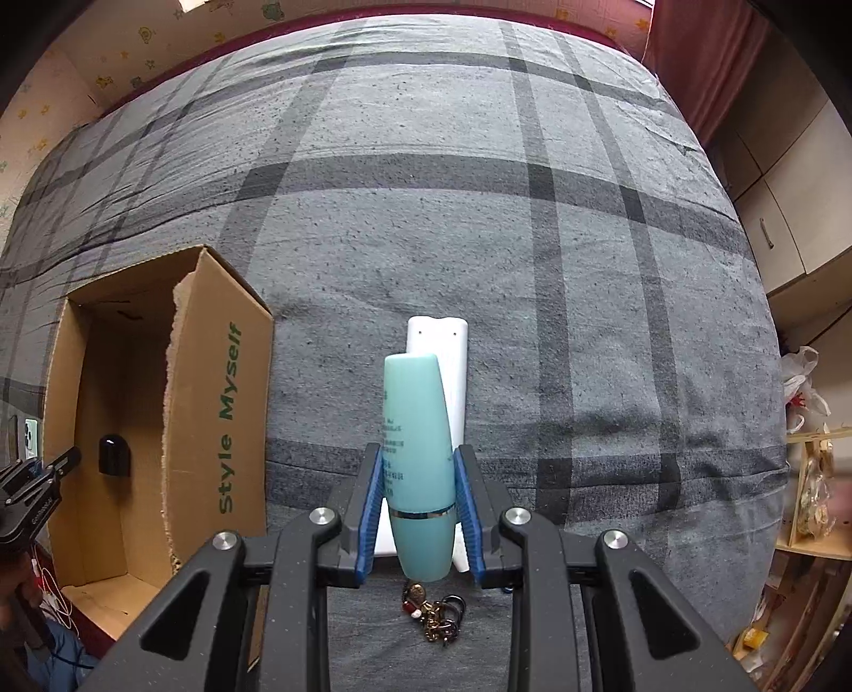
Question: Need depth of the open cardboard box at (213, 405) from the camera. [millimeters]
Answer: 172 mm from the camera.

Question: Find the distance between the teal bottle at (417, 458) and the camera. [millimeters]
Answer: The camera is 104 mm from the teal bottle at (417, 458).

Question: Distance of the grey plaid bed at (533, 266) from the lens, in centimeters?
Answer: It's about 26.4 cm away.

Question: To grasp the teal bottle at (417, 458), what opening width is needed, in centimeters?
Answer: Looks like 2.4 cm.

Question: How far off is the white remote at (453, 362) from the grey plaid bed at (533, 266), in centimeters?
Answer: Estimated: 11.5 cm.

